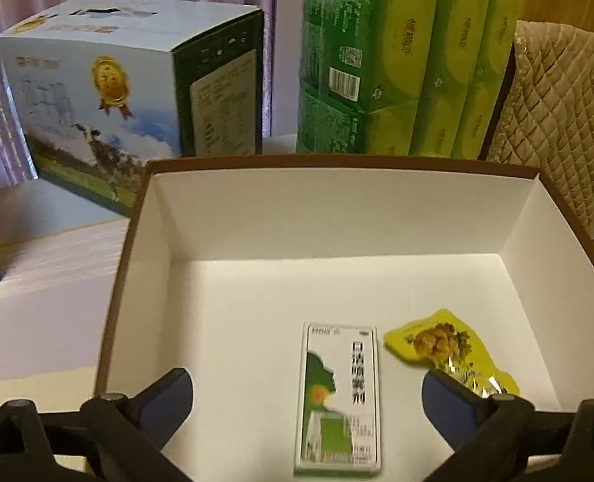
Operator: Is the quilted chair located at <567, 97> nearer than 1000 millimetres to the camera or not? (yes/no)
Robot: Yes.
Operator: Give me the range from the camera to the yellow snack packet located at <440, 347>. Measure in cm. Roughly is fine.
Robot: 32 centimetres.
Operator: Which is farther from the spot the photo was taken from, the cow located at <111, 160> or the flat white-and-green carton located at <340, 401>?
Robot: The cow.
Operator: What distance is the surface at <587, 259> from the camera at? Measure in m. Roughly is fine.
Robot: 0.28 metres.
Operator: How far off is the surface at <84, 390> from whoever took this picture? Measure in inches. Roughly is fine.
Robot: 12 inches.
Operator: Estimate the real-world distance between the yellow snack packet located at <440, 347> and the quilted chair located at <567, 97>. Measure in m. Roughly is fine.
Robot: 0.50 metres.
